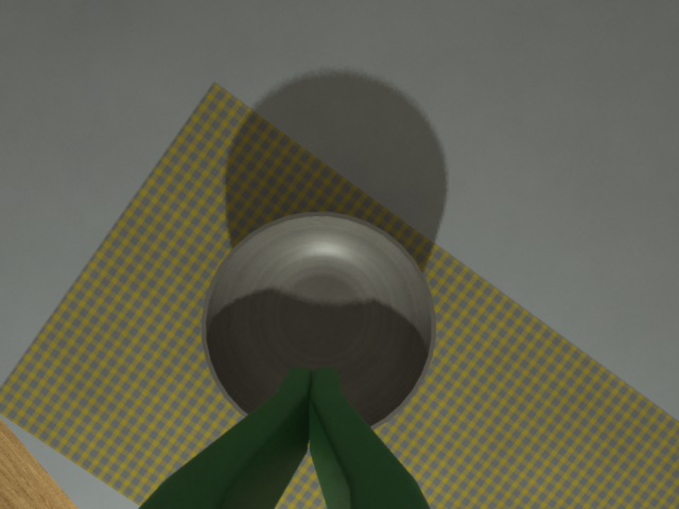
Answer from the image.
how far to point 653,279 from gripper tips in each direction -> right 0.257 m, up 0.035 m and forward 0.132 m
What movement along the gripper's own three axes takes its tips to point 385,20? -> right 0.046 m, up 0.229 m and forward 0.125 m
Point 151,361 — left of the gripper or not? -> yes
